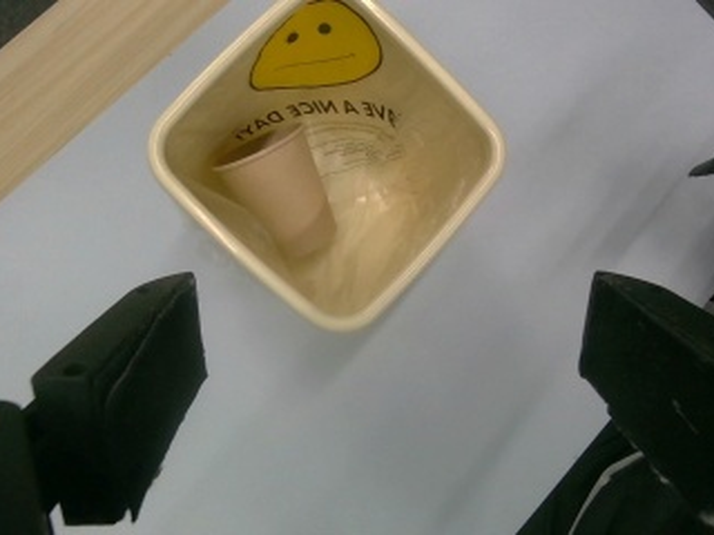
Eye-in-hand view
How far from the camera would you say the point at <3, 76> is? Reply in plain English.
Estimated at 39.1 cm.
How far from the camera would you say the paper cup @ <280, 190> is? Reply in plain English.
Estimated at 32.4 cm.
How far from the camera would you say the point at <367, 509> is? Reply in plain English.
Estimated at 40.2 cm.
